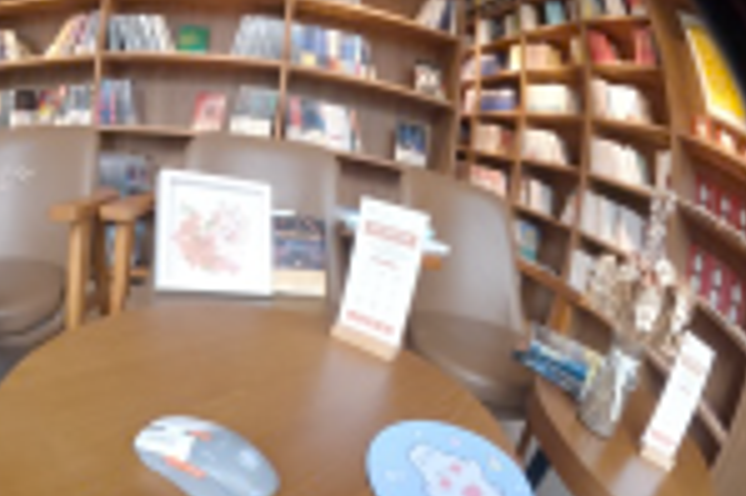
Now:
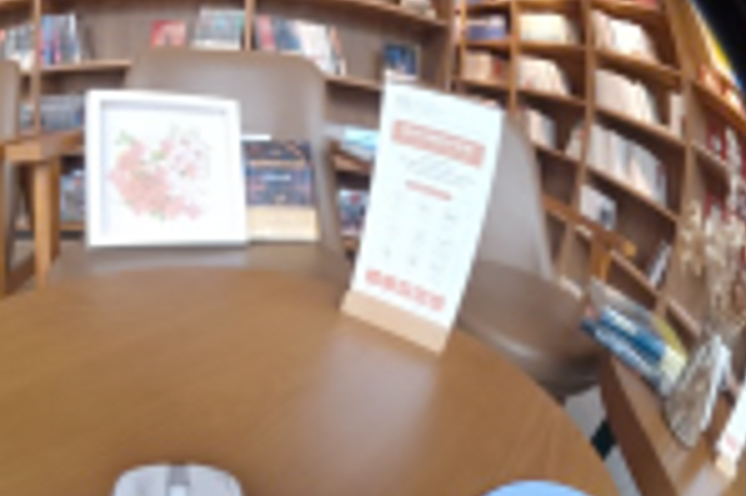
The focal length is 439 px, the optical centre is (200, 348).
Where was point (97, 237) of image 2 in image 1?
[162, 282]
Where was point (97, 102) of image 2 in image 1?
[167, 179]
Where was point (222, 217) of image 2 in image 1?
[254, 274]
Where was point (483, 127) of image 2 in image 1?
[417, 224]
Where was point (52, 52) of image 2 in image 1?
[108, 113]
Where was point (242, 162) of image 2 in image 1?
[271, 233]
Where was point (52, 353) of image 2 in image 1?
[163, 342]
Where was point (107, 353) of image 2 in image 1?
[195, 345]
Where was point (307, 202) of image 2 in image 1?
[319, 267]
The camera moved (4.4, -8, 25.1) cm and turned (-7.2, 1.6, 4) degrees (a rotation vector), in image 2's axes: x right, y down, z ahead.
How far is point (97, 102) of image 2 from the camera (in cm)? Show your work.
Same point in image 1: (167, 179)
Lens distortion: too large to triangulate
Estimated depth ≈ 65.7 cm
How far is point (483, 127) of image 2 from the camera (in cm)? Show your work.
Same point in image 1: (417, 224)
Lens distortion: too large to triangulate
Estimated depth ≈ 25.1 cm
